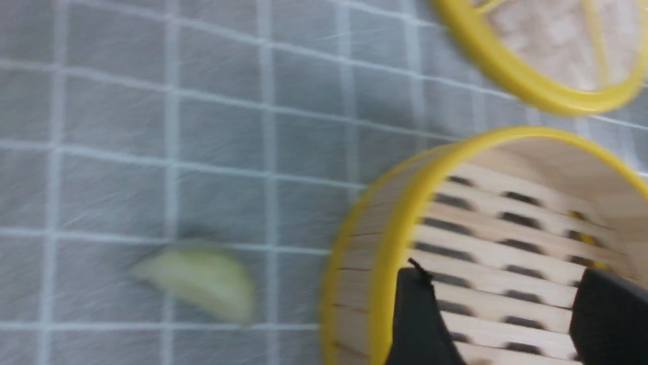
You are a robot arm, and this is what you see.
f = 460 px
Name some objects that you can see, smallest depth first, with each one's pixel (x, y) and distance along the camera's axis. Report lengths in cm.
yellow round basket: [509, 222], 26.9 cm
yellow round basket: [567, 58], 32.3 cm

